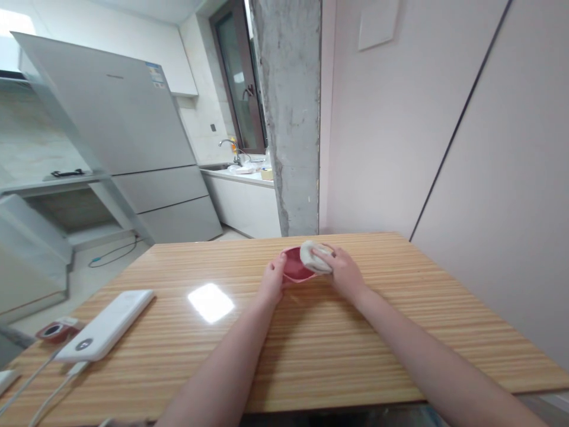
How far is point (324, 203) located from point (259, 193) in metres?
0.69

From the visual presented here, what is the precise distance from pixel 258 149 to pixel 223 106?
604mm

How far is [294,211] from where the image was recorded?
0.91 metres

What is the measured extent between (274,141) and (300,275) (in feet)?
2.23

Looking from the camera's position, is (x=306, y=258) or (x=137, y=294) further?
(x=137, y=294)

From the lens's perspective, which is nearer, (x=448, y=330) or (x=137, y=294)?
(x=448, y=330)

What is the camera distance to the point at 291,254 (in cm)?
47.6

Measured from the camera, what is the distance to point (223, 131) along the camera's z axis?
2047 mm

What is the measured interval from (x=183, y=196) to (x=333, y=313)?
5.019ft

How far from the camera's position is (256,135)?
2.00 meters

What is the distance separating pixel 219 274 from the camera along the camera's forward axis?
20.22 inches

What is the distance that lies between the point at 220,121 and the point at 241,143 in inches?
14.18

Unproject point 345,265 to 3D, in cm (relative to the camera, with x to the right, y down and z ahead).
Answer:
(12.2, 13.6, 35.8)

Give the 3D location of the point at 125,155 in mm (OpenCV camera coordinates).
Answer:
(-991, -478, 1204)

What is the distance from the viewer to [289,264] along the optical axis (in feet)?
1.52

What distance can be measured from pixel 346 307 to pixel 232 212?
5.051ft

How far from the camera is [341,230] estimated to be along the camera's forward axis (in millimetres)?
831

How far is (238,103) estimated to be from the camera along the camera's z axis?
195.1 centimetres

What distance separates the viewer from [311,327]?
342 millimetres

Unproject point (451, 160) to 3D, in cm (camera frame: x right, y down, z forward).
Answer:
(44.1, -18.5, 45.3)
